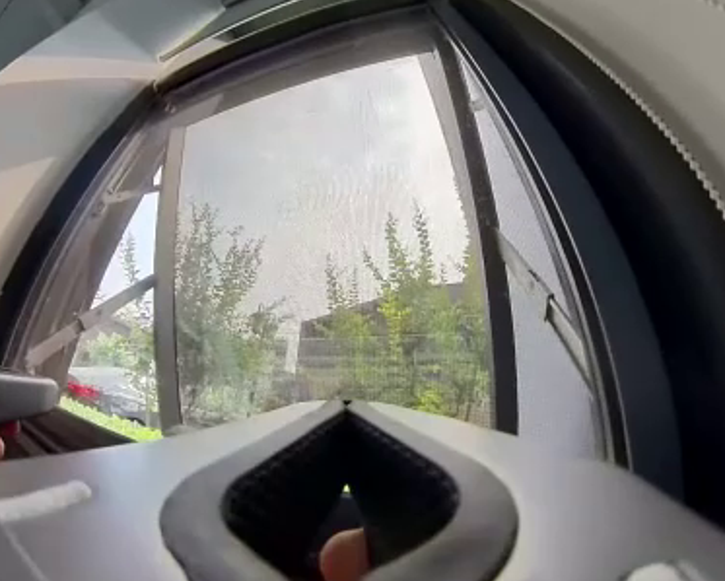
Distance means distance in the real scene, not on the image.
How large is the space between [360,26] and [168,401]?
0.891 meters

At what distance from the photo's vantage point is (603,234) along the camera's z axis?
5.60 inches

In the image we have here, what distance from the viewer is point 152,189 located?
1.856 ft

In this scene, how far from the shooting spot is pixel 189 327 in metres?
0.574

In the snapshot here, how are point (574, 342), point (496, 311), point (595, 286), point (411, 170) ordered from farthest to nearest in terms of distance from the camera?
point (411, 170) → point (496, 311) → point (574, 342) → point (595, 286)

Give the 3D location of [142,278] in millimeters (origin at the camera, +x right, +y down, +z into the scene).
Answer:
(-478, -16, 549)

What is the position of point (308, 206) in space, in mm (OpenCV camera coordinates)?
(-102, -156, 528)

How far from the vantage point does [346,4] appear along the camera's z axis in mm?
430

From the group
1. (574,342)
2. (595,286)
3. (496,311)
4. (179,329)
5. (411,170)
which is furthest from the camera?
(179,329)

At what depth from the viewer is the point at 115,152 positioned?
1.441ft

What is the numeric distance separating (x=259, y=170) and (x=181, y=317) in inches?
14.32

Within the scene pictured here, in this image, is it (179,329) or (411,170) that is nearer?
(411,170)

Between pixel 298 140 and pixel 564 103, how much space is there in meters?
0.498

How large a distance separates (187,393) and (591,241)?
27.94 inches

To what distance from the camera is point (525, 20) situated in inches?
8.22

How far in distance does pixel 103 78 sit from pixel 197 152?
28.3 centimetres

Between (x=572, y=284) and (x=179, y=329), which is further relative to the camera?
(x=179, y=329)

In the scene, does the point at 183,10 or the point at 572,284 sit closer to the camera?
the point at 572,284

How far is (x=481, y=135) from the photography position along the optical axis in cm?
41.0

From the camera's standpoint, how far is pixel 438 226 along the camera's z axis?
466 mm

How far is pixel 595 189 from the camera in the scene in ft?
0.516

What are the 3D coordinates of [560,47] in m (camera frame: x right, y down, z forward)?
(0.171, -0.197, 0.173)

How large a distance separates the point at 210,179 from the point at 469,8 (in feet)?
1.980
